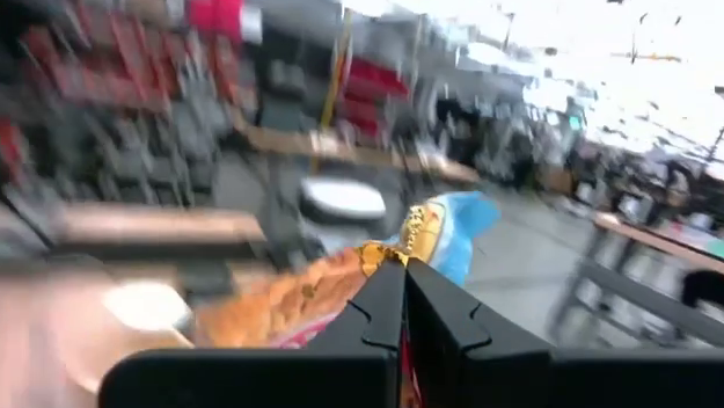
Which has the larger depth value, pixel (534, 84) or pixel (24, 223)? pixel (534, 84)
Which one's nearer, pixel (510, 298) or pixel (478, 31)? pixel (510, 298)
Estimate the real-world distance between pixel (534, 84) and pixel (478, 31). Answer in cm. 82
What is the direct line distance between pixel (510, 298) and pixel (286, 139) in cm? 196
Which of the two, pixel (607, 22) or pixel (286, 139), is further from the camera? pixel (607, 22)
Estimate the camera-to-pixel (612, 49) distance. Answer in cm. 362
